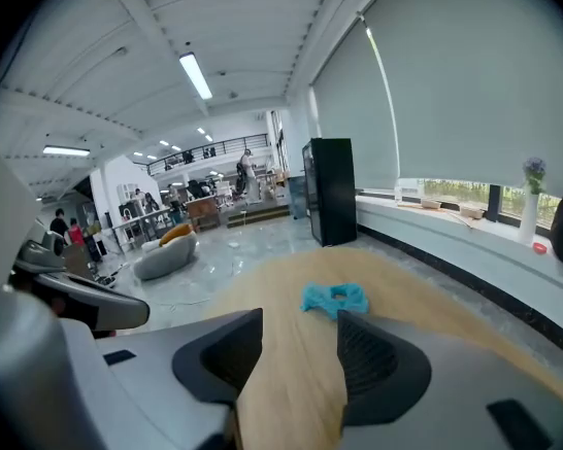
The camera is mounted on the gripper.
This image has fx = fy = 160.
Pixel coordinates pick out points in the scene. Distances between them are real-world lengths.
Between the point at 191,107 and the point at 263,209, what's the distance? Tell me briefly.
=> Straight line: 9 ft.
Would the point at 263,209 be farther from the viewpoint than the point at 439,181?
=> yep
What depth would a depth sensor at the camera report for the point at 414,218? Tell me briefly.
=> Looks like 3 ft.
